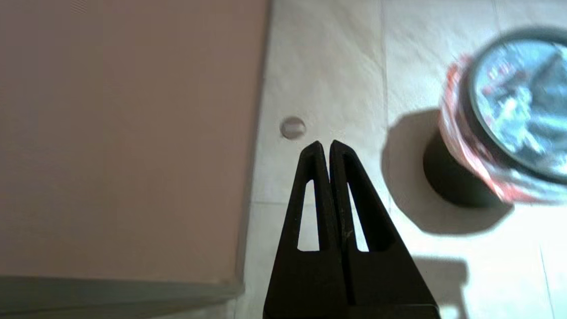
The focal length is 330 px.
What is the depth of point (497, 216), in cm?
68.2
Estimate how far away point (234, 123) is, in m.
0.595
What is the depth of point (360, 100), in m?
0.795
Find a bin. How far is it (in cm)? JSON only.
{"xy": [454, 181], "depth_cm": 61.8}
